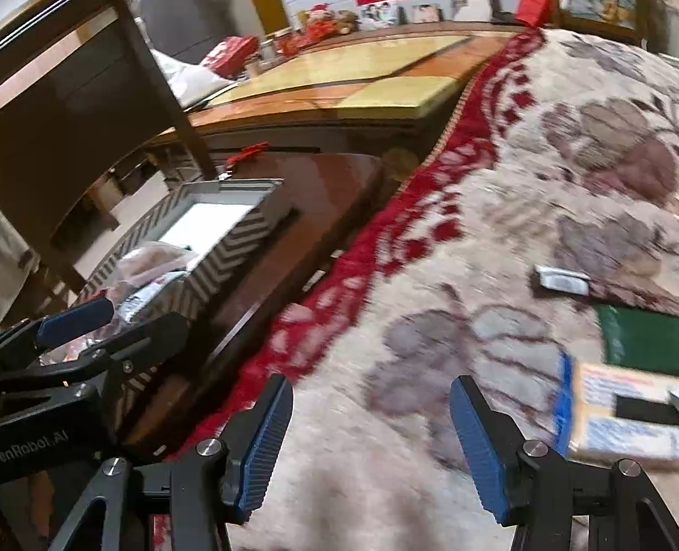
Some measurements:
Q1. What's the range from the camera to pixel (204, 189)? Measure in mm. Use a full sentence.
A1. Pixel (204, 189) is at a depth of 439mm.

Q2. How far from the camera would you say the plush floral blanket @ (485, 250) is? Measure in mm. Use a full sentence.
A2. Relative to the camera, the plush floral blanket @ (485, 250) sits at a depth of 251mm.

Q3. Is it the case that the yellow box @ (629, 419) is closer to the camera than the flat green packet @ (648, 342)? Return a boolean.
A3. true

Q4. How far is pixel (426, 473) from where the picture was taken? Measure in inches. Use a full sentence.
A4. The camera is separated from pixel (426, 473) by 6.2in.

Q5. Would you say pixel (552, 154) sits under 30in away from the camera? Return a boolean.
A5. true

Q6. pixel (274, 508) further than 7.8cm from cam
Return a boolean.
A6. true

